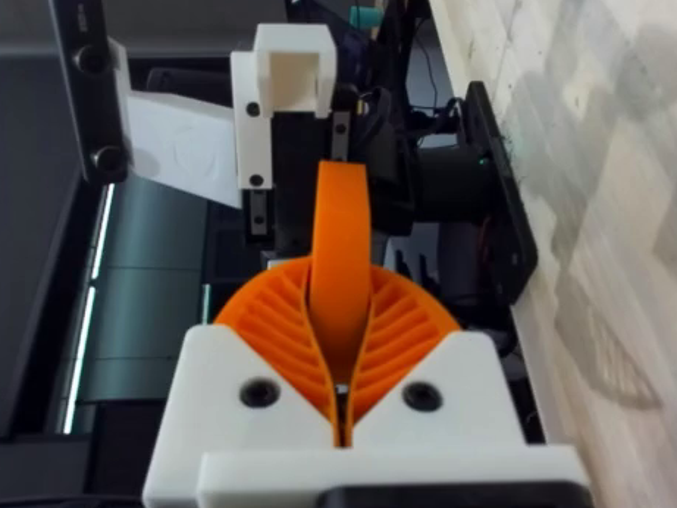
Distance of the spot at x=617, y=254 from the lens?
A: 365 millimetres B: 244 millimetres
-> B
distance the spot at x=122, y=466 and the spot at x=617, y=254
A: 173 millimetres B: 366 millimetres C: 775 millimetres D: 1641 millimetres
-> D
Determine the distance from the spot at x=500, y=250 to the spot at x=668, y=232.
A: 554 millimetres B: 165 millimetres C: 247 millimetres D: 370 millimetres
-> B
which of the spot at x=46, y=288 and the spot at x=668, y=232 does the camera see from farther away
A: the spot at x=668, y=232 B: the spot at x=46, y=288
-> B
